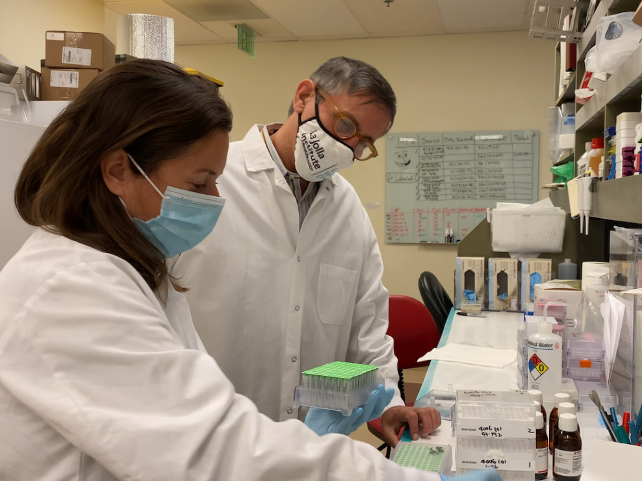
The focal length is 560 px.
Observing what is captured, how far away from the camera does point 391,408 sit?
142 cm

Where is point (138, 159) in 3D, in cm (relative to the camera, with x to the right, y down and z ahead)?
(-28, -12, 85)

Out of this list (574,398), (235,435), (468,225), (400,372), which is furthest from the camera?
(468,225)

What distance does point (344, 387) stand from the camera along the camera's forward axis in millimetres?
1123

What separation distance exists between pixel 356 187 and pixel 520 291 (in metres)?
2.52

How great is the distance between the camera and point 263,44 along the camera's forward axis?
549 centimetres

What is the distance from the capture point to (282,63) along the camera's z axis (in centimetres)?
547

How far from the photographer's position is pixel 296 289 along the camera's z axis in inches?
61.2

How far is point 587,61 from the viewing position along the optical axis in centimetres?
217

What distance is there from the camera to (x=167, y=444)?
642 mm

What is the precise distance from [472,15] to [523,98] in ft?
2.92

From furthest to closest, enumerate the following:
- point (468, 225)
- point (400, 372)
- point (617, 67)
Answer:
point (468, 225)
point (400, 372)
point (617, 67)

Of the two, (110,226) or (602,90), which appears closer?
(110,226)

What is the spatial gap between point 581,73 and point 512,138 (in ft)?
7.02

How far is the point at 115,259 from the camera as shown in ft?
2.47

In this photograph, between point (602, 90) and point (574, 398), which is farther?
point (602, 90)

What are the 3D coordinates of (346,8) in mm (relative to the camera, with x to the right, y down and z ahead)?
(200, -1853, 4460)

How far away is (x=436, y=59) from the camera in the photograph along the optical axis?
16.8 ft

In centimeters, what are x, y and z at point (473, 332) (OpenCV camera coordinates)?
(72, 43, 262)

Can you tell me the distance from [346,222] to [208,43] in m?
4.52

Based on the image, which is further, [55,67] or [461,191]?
[461,191]

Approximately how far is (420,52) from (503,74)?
0.77m

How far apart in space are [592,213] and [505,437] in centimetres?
144
